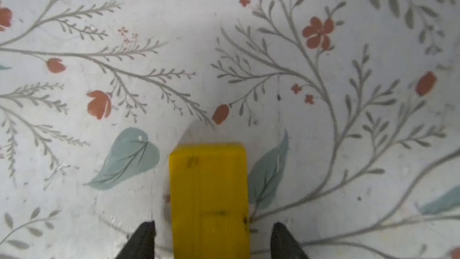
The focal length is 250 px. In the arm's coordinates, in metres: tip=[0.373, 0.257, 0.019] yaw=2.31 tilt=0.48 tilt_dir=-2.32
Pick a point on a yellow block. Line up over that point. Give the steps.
Yellow block: at (207, 168)
Spot straight below the gripper: (216, 237)
Offset right in the image ≈ -0.003 m
Offset up in the image ≈ 0.026 m
Image right, in the arm's axes = (cos(yaw), sin(yaw)) = (cos(2.31), sin(2.31)) = (-0.674, 0.739)
Image up, in the arm's axes = (-sin(yaw), cos(yaw)) = (-0.739, -0.674)
Move = offset right × image right + offset up × image up = -0.003 × (-0.674, 0.739) + 0.026 × (-0.739, -0.674) = (-0.017, -0.020) m
Target = tip + move = (0.373, 0.257) + (-0.017, -0.020) = (0.356, 0.237) m
Distance to move = √((-0.017)² + (-0.020)²) = 0.026 m
Already lined up (within 0.02 m)? 0.026 ≥ 0.02, so no
